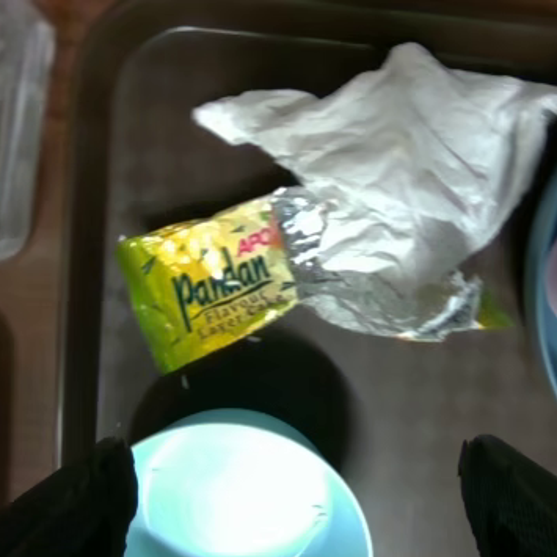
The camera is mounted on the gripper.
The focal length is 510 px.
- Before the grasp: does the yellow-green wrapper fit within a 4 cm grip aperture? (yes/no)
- no
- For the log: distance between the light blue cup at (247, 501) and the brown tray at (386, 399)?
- roughly 8.0 cm
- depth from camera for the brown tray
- roughly 24.1 cm
